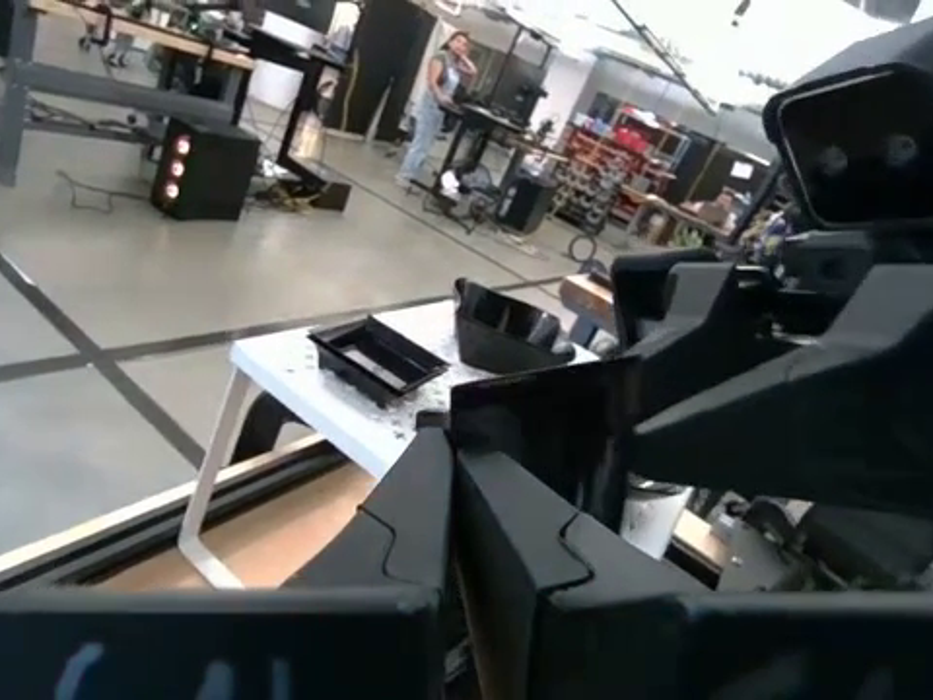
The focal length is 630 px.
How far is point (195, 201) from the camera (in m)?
3.303
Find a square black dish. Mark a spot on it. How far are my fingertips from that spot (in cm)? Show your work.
Where the fingertips would meet: pixel (458, 465), depth ≈ 11.0 cm
Square black dish: pixel (381, 362), depth ≈ 34.3 cm
Ahead = object depth − fingertip depth = 34.3 − 11.0 = 23.3 cm
Right of the fingertips ≈ -2.0 cm
Down from the fingertips ≈ -1.5 cm
Distance = √(ahead² + right² + down²) = √(23.3² + (-2.0)² + (-1.5)²) = 23.4 cm
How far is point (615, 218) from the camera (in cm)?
505.8
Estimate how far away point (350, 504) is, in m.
0.500
